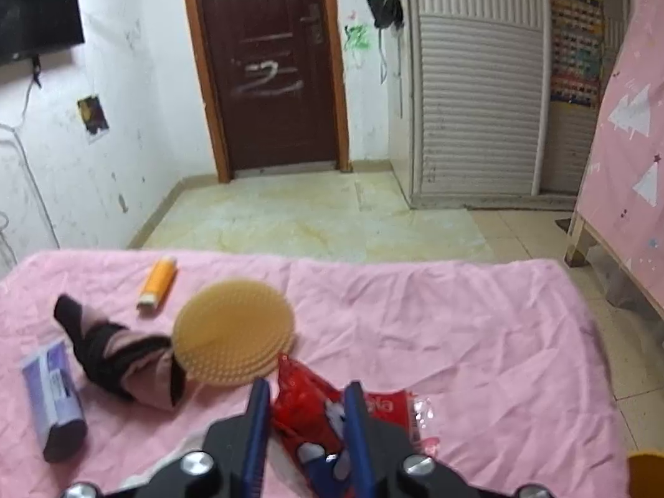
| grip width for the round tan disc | 74 mm |
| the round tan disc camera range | 225 mm |
